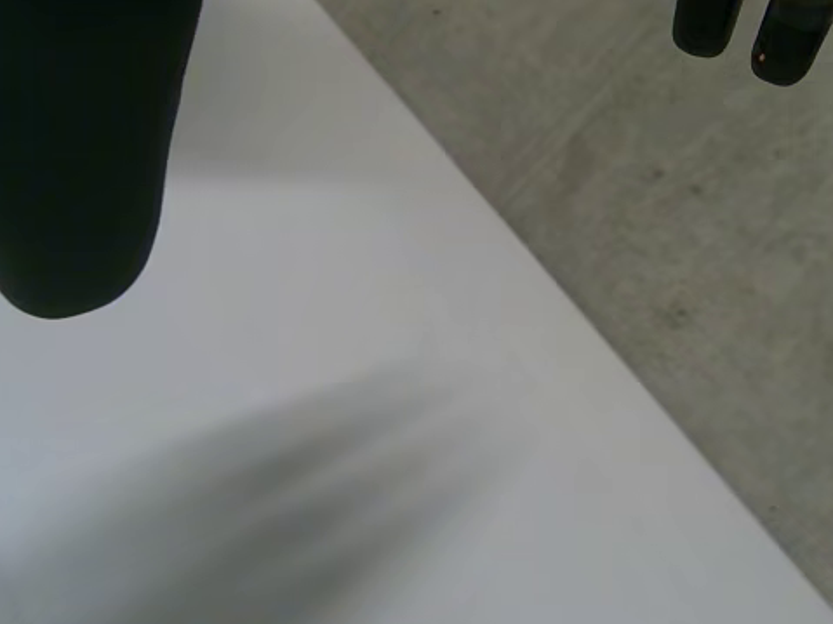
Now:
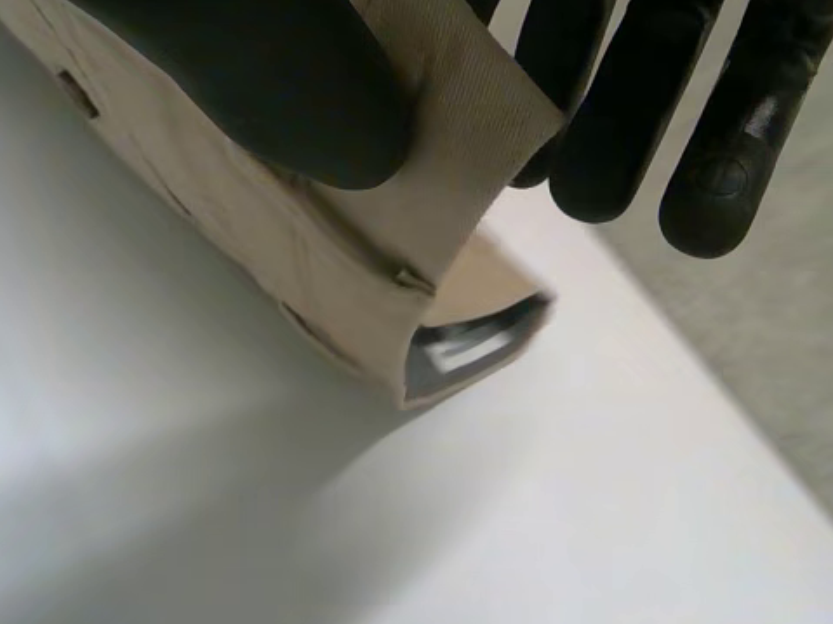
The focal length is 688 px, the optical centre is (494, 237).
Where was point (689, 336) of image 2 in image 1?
[672, 408]
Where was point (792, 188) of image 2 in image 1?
[766, 265]
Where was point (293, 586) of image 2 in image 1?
out of view
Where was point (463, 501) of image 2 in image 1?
[451, 615]
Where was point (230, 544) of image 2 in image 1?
out of view
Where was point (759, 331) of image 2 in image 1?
[739, 403]
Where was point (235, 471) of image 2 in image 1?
[224, 611]
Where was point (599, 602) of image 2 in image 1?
out of view
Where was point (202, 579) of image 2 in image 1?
out of view
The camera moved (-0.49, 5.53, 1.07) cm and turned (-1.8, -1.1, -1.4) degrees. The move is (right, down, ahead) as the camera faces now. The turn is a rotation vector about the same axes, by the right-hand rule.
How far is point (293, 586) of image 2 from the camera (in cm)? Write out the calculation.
Match in image 1: out of view, so can't triangulate
Estimated depth ≈ 30.9 cm
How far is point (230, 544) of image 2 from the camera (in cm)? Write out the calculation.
Match in image 1: out of view, so can't triangulate
Estimated depth ≈ 30.4 cm
